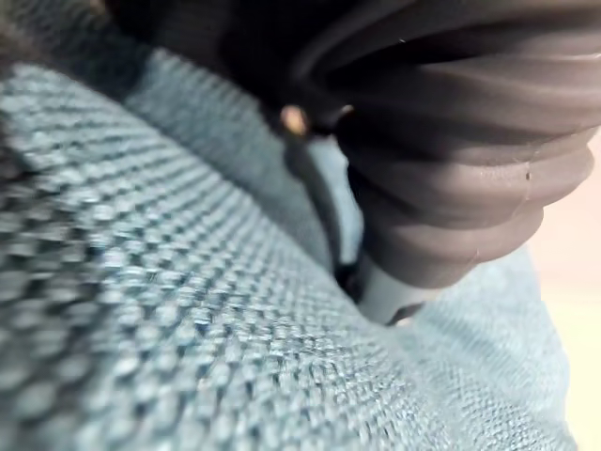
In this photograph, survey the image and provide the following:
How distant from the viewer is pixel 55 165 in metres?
0.048

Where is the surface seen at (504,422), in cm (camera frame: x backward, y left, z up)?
(-8.8, -5.9, -5.4)

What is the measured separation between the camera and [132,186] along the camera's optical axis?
0.056 metres

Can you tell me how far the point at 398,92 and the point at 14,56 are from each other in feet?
0.283

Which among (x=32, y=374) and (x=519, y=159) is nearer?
(x=32, y=374)

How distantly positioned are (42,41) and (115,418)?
3.52 inches

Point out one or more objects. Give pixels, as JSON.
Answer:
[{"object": "weave", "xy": [189, 310]}]

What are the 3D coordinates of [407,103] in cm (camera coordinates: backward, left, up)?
(-6.2, -2.1, 2.9)

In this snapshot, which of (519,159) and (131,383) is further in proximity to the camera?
(519,159)

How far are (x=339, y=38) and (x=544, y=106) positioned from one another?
0.137 ft

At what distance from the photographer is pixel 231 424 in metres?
0.040

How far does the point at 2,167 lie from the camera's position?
43mm

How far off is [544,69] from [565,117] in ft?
0.035

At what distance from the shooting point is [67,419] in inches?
1.17

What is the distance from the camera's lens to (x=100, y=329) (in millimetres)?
37

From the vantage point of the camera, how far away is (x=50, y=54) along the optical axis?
0.069m

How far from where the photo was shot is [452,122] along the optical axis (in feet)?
0.197
